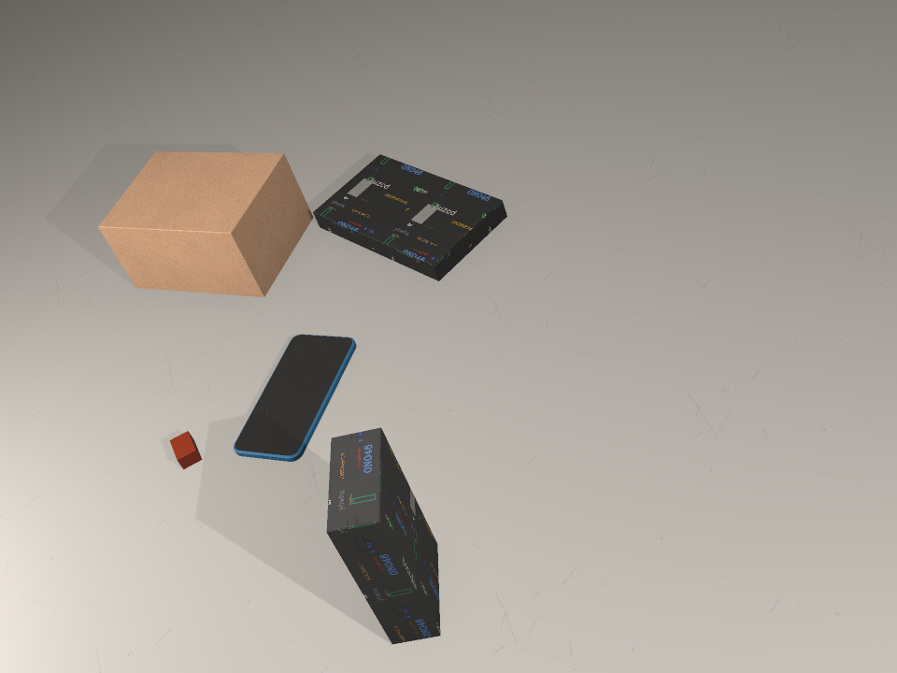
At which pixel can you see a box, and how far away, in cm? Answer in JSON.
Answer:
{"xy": [208, 222], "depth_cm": 128.3}

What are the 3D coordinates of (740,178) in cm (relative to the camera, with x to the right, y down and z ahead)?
(29.9, -16.2, 124.9)

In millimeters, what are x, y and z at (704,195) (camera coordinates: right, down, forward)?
(261, -143, 1245)

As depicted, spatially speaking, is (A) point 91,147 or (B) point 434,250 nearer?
(B) point 434,250

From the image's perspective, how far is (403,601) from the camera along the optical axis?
0.933 meters

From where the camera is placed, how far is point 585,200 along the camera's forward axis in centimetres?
129.2

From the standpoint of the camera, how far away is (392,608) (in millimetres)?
939

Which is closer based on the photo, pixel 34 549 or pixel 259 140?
pixel 34 549

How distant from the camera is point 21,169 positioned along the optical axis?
1.660 metres

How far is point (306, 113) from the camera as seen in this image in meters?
1.562

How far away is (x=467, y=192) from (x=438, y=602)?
49.6 centimetres

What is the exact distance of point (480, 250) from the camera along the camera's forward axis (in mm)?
1282

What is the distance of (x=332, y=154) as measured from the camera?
1481mm

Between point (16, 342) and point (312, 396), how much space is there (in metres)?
0.418

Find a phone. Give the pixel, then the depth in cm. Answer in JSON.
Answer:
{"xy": [295, 397], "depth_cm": 119.1}

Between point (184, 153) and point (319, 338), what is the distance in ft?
1.013

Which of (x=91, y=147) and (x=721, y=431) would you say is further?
(x=91, y=147)

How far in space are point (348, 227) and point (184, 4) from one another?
0.732 meters

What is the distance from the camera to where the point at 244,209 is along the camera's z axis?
1.282m
